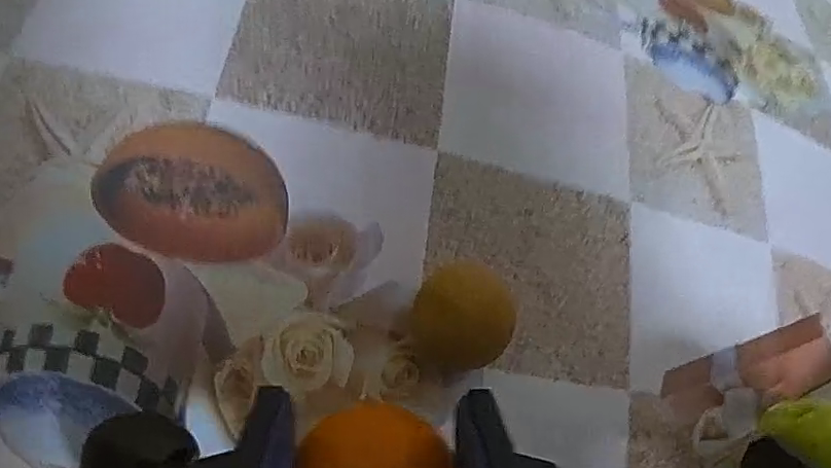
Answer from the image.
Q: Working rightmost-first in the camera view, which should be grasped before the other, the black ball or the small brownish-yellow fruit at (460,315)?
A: the small brownish-yellow fruit
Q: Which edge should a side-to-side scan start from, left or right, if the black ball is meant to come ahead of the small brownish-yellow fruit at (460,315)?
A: left
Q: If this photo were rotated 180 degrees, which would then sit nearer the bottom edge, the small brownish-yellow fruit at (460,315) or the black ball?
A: the small brownish-yellow fruit
